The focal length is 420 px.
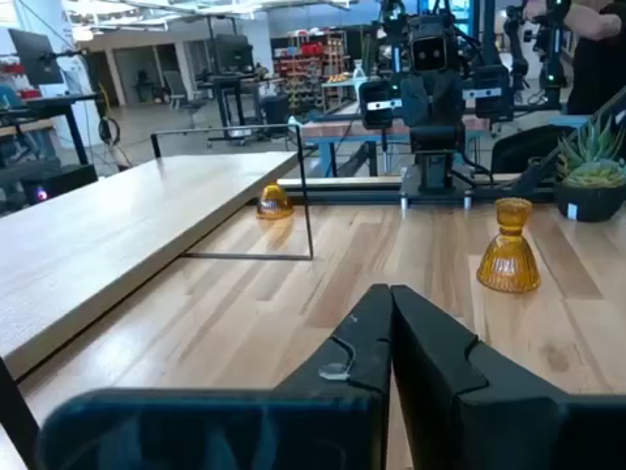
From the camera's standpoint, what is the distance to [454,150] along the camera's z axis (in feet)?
2.23

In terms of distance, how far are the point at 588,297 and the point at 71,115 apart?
333.7 cm

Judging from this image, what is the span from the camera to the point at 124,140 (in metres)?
3.73

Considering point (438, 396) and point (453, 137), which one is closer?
point (438, 396)

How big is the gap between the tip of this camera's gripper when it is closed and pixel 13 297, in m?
0.22

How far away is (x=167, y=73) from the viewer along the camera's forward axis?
3.99 metres

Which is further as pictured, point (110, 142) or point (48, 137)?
point (110, 142)

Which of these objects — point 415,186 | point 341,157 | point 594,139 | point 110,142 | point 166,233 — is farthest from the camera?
point 110,142

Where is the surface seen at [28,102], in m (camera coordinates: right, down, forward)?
(-1.724, -0.806, 2.728)

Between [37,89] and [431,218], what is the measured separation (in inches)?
128.06

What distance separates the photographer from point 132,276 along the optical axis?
258 millimetres

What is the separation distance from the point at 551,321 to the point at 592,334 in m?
0.04

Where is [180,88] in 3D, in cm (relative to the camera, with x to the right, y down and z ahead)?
(-120.3, -134.7, 400.4)

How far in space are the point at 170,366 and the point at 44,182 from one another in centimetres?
281.2

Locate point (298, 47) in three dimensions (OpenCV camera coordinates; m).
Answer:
(-0.125, -1.667, 3.793)

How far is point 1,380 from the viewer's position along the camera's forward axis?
179 mm

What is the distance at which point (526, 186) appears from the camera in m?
0.67

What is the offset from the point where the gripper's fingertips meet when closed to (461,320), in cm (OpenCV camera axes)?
(12.6, 6.4, 29.5)

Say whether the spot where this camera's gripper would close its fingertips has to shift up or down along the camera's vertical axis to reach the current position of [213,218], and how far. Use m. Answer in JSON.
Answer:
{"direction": "up", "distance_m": 0.033}

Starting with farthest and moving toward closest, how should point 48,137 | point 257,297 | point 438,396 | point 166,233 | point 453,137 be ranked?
point 48,137, point 453,137, point 257,297, point 166,233, point 438,396

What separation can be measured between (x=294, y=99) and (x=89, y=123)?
166.7 centimetres

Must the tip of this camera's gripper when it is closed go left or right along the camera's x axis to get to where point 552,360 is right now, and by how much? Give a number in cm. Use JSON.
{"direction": "right", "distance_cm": 17.9}

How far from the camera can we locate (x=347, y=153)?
212.6 centimetres

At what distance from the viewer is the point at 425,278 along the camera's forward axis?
487mm

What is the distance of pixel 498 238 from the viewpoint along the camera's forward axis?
460mm

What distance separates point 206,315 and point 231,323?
0.126 ft

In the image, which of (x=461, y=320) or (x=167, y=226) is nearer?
(x=167, y=226)
